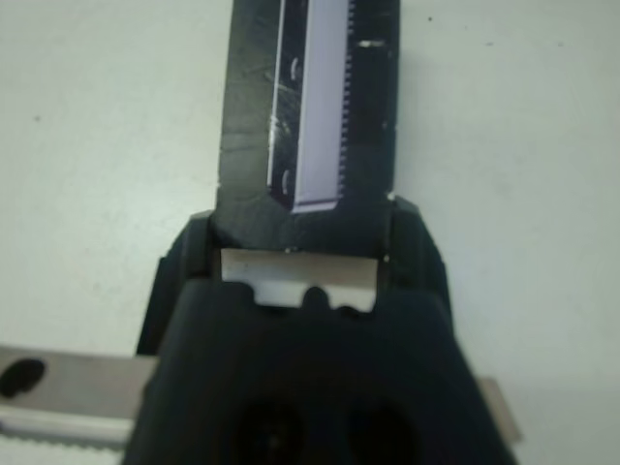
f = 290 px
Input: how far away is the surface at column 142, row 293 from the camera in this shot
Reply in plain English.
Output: The range from the camera to the surface at column 142, row 293 is 12.0 cm.
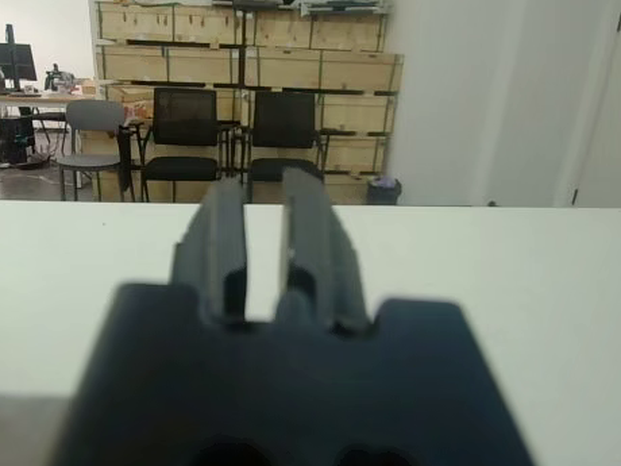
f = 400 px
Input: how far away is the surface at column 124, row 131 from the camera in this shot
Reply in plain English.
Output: The range from the camera to the surface at column 124, row 131 is 204.8 cm.
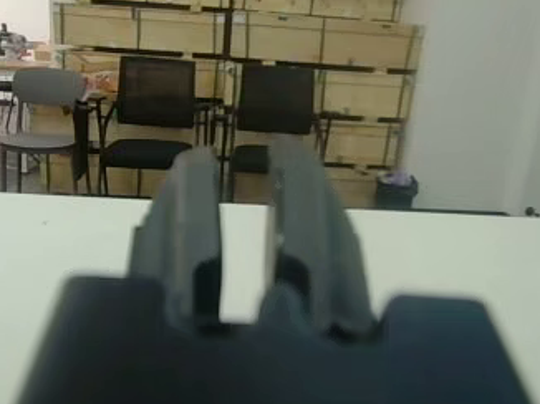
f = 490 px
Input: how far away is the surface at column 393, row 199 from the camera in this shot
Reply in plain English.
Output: The range from the camera to the surface at column 393, row 199 is 243.9 cm.
